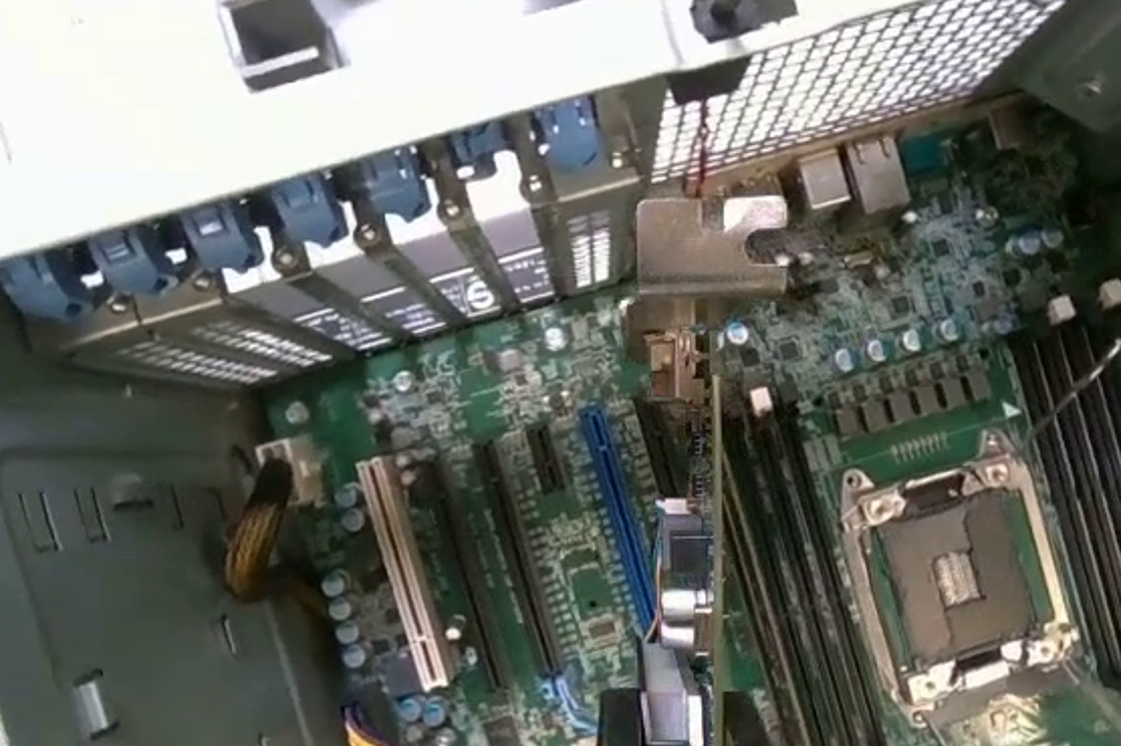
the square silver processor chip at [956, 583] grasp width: 3 inches
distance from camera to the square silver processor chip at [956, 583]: 12 inches
